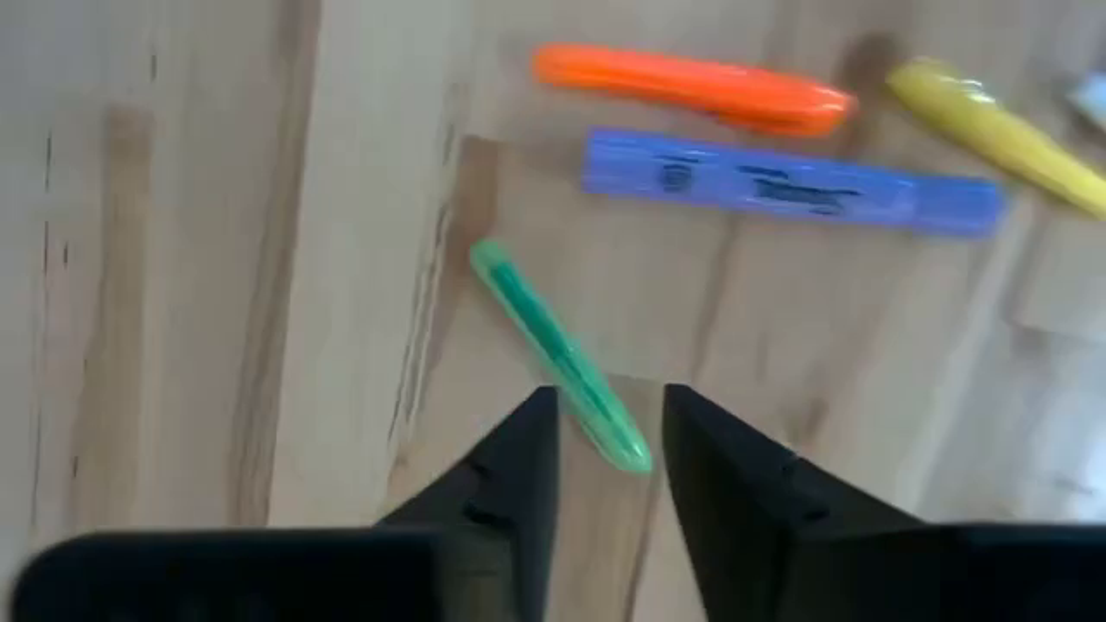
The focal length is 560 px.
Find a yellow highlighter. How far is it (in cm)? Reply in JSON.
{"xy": [946, 97], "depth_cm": 15.8}
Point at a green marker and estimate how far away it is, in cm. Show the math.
Pixel: (605, 417)
Edge pixels: (483, 241), (642, 473)
Size in pixels = sqrt((642 - 483)**2 + (473 - 241)**2) = 281 px
Actual size ~ 9.1 cm
Depth = focal length * actual size / size in pixels = 560 * 9.1 / 281 = 18.1 cm
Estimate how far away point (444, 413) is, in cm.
18.1
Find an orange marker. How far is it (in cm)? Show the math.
Pixel: (769, 102)
Edge pixels: (536, 55), (843, 116)
Size in pixels = sqrt((843 - 536)**2 + (116 - 55)**2) = 313 px
Actual size ~ 8.8 cm
Depth = focal length * actual size / size in pixels = 560 * 8.8 / 313 = 15.7 cm
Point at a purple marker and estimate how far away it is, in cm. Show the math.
Pixel: (643, 165)
Edge pixels: (587, 158), (1003, 211)
Size in pixels = sqrt((1003 - 587)**2 + (211 - 158)**2) = 419 px
Actual size ~ 12.5 cm
Depth = focal length * actual size / size in pixels = 560 * 12.5 / 419 = 16.7 cm
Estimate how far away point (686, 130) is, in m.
0.163
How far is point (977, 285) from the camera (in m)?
0.177
